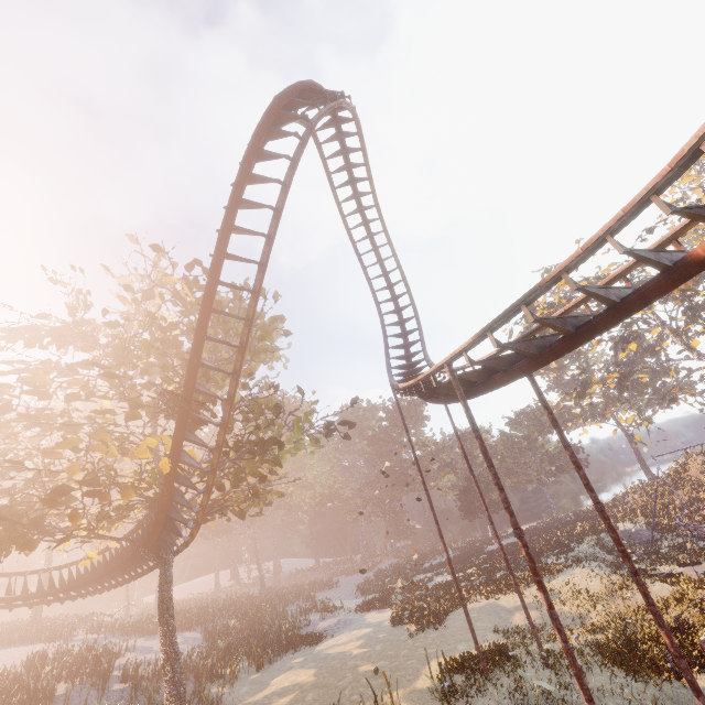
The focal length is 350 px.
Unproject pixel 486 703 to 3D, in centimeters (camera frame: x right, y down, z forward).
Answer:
(418, 1096, 1101)

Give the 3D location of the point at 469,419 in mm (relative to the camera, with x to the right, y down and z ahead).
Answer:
(2782, 1580, 8359)

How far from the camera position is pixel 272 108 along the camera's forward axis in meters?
11.7

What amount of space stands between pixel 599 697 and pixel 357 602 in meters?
28.0

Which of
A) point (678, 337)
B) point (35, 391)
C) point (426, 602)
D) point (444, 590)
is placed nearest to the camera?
point (35, 391)

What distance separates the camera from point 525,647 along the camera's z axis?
14508 mm

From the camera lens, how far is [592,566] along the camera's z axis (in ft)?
74.0

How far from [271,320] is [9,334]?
10.1 meters

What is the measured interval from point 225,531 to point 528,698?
48.1 m

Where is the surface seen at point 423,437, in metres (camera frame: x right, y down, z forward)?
(14.83, 17.82, 73.56)

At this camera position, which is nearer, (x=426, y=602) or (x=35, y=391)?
(x=35, y=391)

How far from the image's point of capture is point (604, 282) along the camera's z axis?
738 cm

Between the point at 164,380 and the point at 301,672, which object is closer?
the point at 164,380

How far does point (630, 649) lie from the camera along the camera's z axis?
39.8 ft

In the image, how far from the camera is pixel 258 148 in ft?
37.2

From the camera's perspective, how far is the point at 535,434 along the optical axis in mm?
64500

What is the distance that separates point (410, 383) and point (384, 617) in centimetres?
2201

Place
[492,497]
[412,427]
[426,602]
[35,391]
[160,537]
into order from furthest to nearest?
[412,427], [492,497], [426,602], [160,537], [35,391]

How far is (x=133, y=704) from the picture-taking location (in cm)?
1401

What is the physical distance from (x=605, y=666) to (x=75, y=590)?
2723 centimetres

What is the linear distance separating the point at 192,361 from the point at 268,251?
4.27m

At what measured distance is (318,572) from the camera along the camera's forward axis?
73562 mm

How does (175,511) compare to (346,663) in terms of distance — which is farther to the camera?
(346,663)
